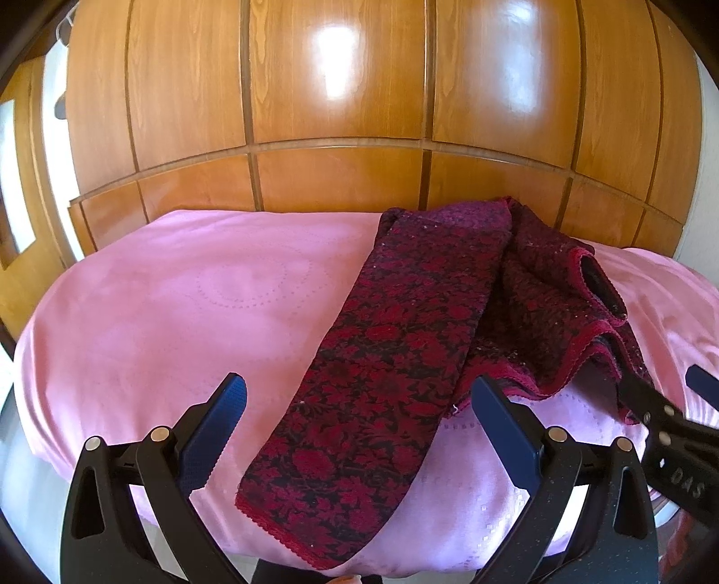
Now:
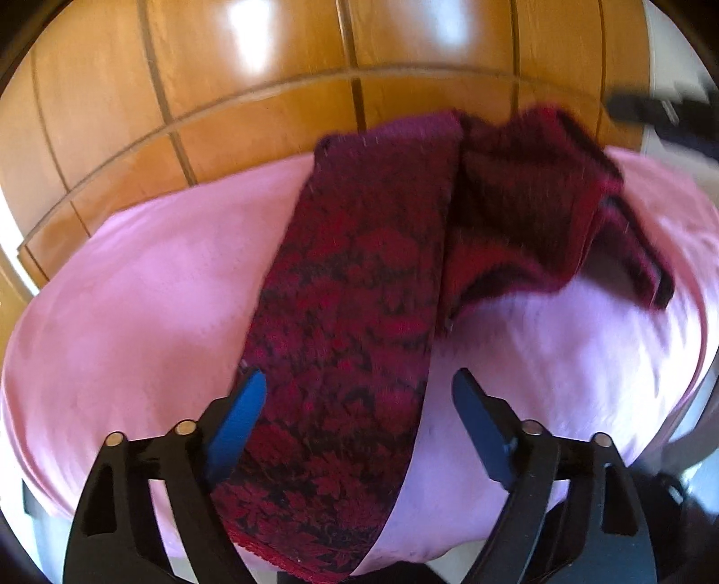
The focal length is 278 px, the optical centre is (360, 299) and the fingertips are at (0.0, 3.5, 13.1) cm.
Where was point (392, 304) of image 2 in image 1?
[421, 390]
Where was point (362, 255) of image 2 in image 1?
[407, 347]
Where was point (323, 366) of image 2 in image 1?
[363, 421]
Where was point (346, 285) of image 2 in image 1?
[391, 369]
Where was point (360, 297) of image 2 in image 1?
[399, 380]
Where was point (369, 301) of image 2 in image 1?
[405, 385]
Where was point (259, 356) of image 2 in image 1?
[312, 398]
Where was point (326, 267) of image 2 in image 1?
[378, 347]
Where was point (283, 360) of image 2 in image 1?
[333, 407]
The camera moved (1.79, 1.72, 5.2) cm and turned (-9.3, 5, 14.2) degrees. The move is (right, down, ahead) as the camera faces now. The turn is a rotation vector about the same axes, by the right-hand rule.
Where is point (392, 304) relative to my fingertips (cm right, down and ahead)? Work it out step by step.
In image 1: (421, 390)
Lens distortion: too large to triangulate
Estimated depth ≈ 14.6 cm
Right of the camera = (x - centre x) × depth / focal length = (392 - 360) × 14.6 / 278 = 1.7 cm
Down from the camera = (y - centre y) × depth / focal length = (304 - 299) × 14.6 / 278 = 0.3 cm
From the fingertips = (right, down, depth) - fingertips = (1.7, 0.3, 14.6) - (0.0, 3.5, 13.1) = (1.7, -3.2, 1.5) cm
Is that point where the fingertips would close? no
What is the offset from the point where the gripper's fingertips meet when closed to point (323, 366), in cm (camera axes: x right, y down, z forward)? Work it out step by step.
In image 1: (363, 421)
Lens distortion: too large to triangulate
Estimated depth ≈ 13.1 cm
Right of the camera ≈ -1.8 cm
Down from the camera ≈ 3.3 cm
From the fingertips = (right, down, depth) - fingertips = (-1.8, 3.3, 13.1) - (0.0, 3.5, 13.1) = (-1.8, -0.2, 0.0) cm
Is that point where the fingertips would close? yes
